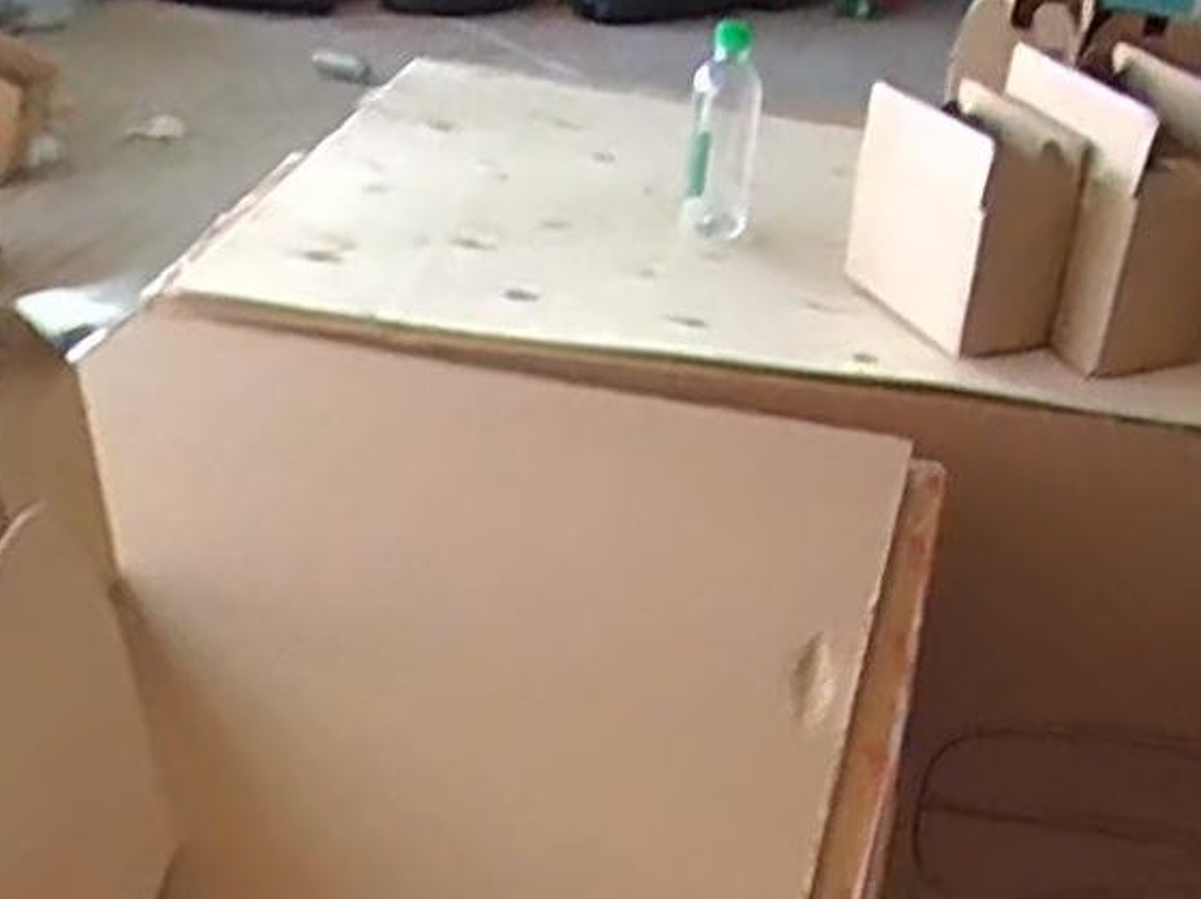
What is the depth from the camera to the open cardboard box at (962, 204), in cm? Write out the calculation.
Opposite edges: (974, 83), (974, 357)
Physical span across the line of sight ≈ 25.1 cm
Span in the image = 357 − 83 = 274 px
Focal length ≈ 1370 px
Distance = focal length × physical span / span in the image = 1370 × 25.1 / 274 = 125.5 cm
